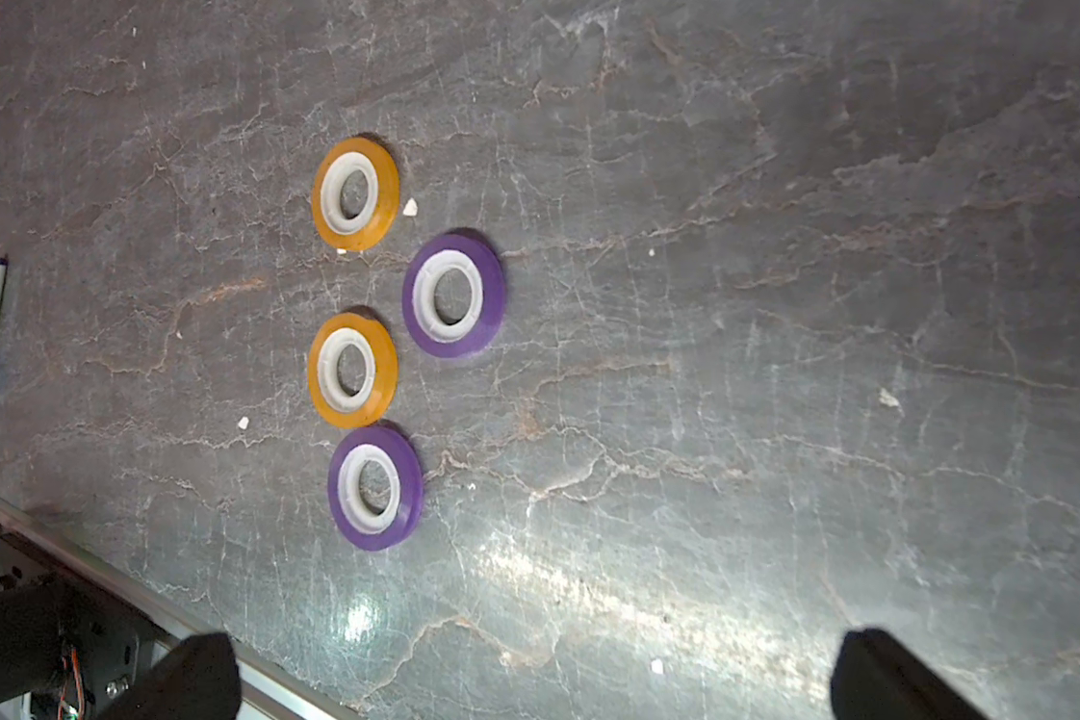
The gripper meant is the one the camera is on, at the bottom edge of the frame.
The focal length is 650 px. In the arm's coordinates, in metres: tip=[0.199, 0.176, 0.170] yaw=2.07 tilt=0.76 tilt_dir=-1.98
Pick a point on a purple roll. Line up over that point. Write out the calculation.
Purple roll: at (462, 253)
Going straight down, the gripper lands at: (755, 502)
Offset right in the picture ≈ -0.124 m
Offset up in the picture ≈ 0.095 m
Picture right, in the arm's axes = (cos(yaw), sin(yaw)) = (cos(2.07), sin(2.07)) = (-0.479, 0.878)
Picture up, in the arm's axes = (-sin(yaw), cos(yaw)) = (-0.878, -0.479)
Move = offset right × picture right + offset up × picture up = -0.124 × (-0.479, 0.878) + 0.095 × (-0.878, -0.479) = (-0.024, -0.154) m
New position = tip + move = (0.199, 0.176) + (-0.024, -0.154) = (0.175, 0.022) m
Distance to move = √((-0.024)² + (-0.154)²) = 0.156 m
Lined up before moving (within 0.02 m)? 0.156 ≥ 0.02, so no
